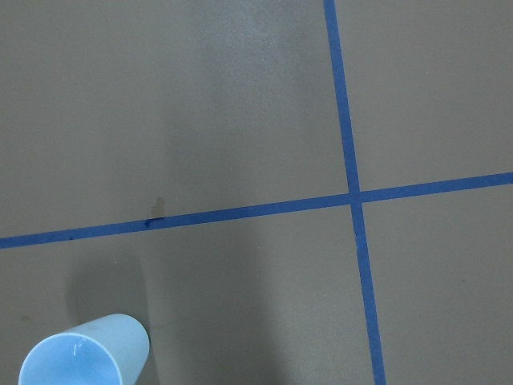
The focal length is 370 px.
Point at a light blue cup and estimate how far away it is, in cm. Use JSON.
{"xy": [84, 353], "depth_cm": 32.4}
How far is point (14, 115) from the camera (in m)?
0.35
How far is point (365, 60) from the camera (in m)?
0.33
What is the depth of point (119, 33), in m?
0.35
